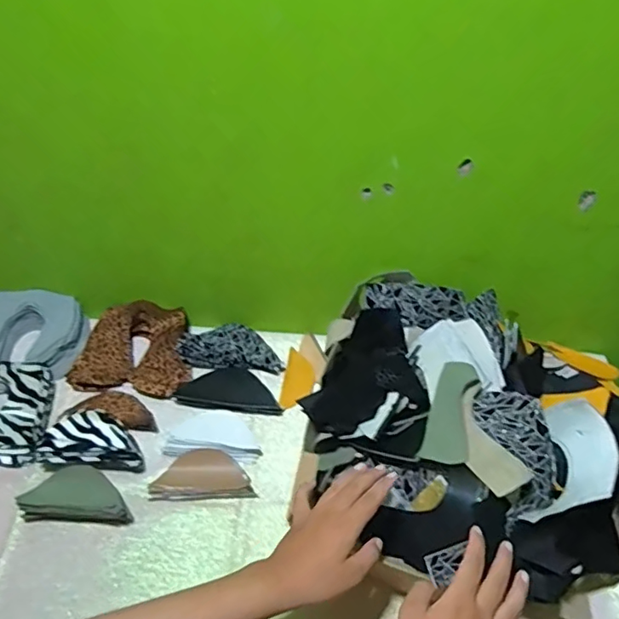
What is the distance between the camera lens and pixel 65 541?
0.636 m

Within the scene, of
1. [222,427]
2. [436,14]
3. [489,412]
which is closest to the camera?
[436,14]

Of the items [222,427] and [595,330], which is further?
[595,330]

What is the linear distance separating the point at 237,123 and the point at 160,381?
1.166ft

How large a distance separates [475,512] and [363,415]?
0.181 m

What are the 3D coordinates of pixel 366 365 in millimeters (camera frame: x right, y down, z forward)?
(71, 70, 688)

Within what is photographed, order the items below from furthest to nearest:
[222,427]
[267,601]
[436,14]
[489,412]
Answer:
[222,427]
[489,412]
[436,14]
[267,601]

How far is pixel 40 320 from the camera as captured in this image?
0.821 metres

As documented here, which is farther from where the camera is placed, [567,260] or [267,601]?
[567,260]

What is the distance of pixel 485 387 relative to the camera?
0.609 metres

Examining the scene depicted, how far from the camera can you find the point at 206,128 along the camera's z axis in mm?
655

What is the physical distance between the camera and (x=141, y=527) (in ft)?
2.123

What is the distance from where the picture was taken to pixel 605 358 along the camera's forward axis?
2.675 feet

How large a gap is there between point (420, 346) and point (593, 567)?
0.309m

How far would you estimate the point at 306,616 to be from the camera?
1.946ft

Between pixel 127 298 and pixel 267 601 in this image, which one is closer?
pixel 267 601

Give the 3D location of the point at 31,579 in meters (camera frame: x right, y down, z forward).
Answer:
(-0.303, 0.295, 0.603)

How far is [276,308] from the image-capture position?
81.0 centimetres

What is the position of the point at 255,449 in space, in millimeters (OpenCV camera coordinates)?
(-69, 183, 718)

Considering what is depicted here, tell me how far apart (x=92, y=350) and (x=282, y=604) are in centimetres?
47.8

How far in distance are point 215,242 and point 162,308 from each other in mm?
143

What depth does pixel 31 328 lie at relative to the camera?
0.823 m

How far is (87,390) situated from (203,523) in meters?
0.259
